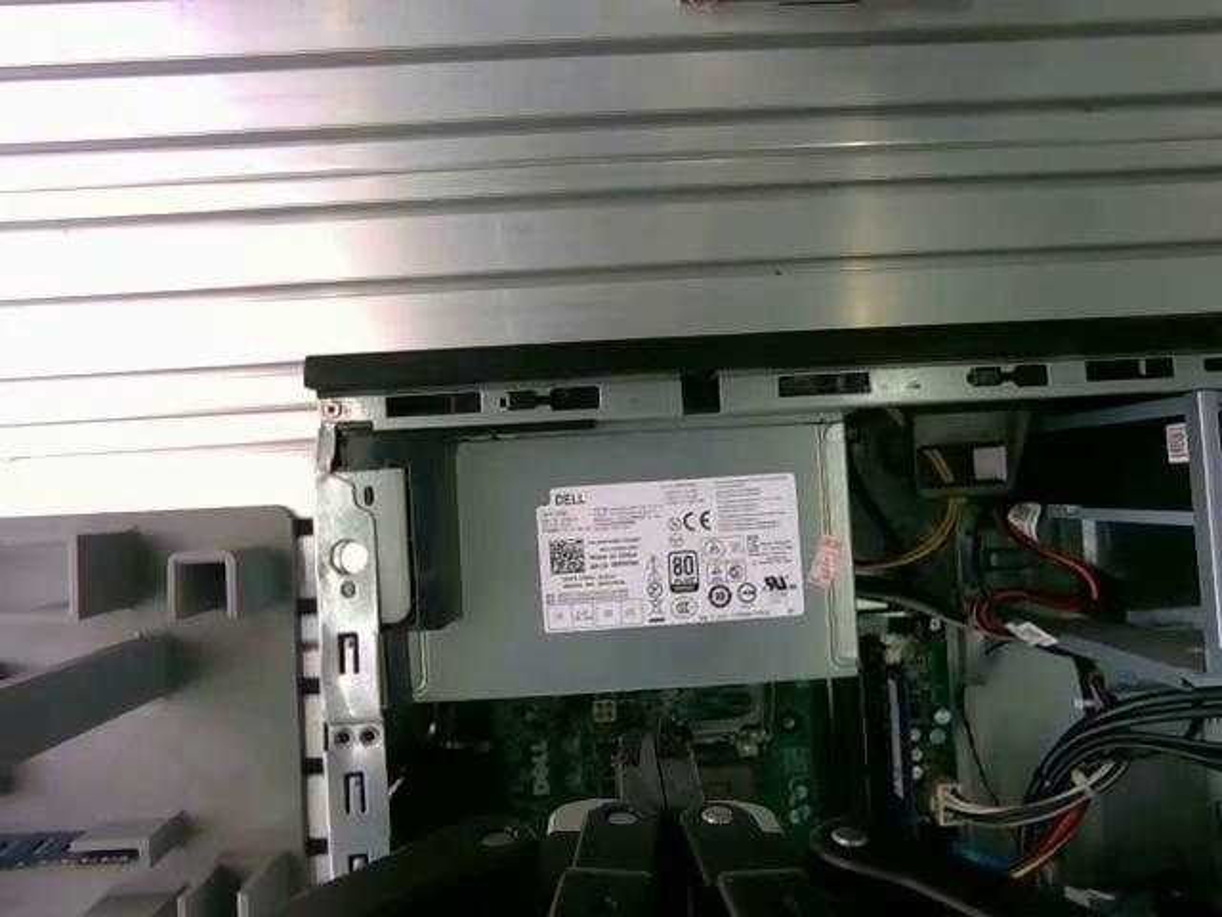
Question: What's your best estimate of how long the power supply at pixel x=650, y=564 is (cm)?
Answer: 10.8 cm

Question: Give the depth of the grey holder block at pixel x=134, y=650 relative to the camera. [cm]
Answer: 34.7 cm

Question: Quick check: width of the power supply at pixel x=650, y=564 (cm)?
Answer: 7.6 cm

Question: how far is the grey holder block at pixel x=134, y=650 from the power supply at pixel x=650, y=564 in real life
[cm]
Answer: 26.8 cm

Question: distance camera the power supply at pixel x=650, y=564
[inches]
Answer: 8.8 in

